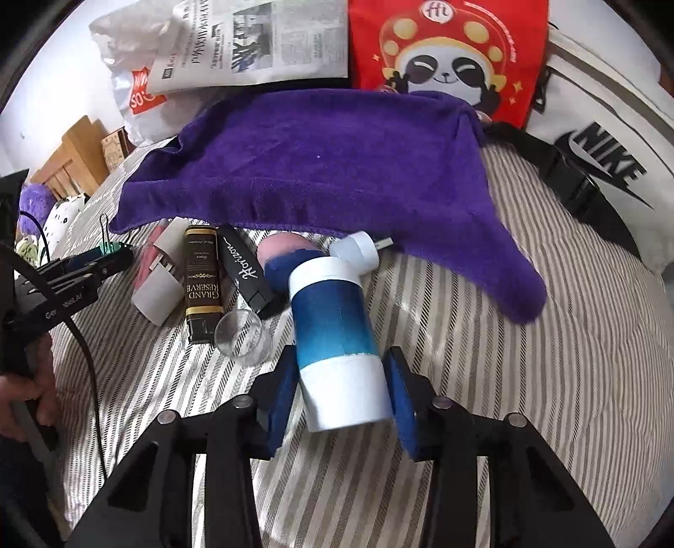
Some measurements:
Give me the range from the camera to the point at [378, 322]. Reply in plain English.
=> It's roughly 136 mm from the lens.
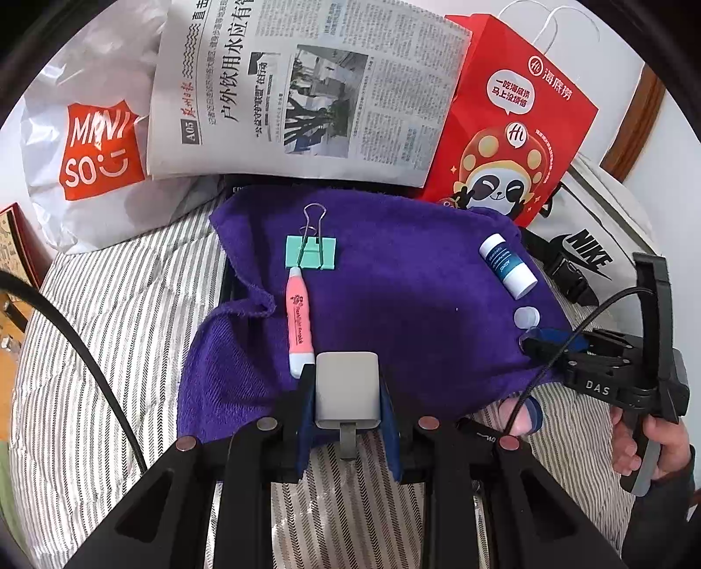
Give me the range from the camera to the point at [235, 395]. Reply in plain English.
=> It's roughly 127 mm from the lens.
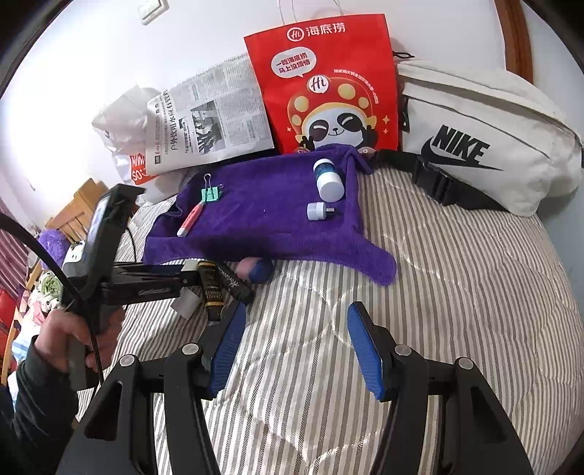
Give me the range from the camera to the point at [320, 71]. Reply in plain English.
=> It's roughly 273 mm from the lens.
